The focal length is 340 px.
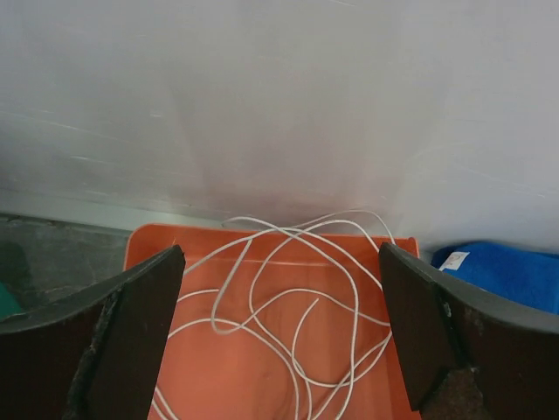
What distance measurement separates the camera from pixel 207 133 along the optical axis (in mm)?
198

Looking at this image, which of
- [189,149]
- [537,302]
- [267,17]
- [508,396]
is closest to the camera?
[508,396]

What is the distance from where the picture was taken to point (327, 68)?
0.505 ft

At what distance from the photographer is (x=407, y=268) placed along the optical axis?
0.378ft

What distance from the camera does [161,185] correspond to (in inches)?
9.96

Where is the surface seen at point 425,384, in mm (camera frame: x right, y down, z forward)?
(42, 52, 101)

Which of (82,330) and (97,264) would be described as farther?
(97,264)

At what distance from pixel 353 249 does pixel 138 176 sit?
16.5cm

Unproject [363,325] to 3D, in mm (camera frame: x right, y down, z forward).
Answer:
(63, 92, 273)

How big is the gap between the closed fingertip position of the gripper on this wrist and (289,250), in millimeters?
112

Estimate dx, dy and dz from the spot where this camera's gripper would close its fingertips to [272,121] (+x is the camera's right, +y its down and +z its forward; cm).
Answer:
(-0.5, -6.7, 3.7)

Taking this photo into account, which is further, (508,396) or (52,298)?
(52,298)

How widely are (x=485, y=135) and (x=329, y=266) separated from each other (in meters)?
0.152

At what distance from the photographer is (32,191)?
269 mm

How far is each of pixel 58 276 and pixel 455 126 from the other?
0.929 feet

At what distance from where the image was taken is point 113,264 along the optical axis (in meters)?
0.262

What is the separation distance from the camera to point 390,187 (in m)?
0.238

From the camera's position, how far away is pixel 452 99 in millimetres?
165

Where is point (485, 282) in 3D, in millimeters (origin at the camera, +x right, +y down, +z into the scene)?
(170, 60, 287)

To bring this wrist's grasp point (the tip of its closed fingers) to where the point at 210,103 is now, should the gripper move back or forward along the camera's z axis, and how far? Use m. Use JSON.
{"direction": "forward", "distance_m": 0.028}

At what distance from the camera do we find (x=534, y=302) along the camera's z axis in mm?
279

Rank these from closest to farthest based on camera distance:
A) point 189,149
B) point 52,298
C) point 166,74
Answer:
point 166,74
point 189,149
point 52,298

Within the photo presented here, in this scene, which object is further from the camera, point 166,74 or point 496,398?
point 166,74

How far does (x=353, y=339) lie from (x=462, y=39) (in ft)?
0.694

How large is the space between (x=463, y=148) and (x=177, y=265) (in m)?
0.168

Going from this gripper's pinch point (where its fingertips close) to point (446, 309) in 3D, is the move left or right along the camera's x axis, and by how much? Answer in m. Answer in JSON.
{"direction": "right", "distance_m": 0.043}

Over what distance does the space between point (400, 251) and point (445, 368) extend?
1.98 inches
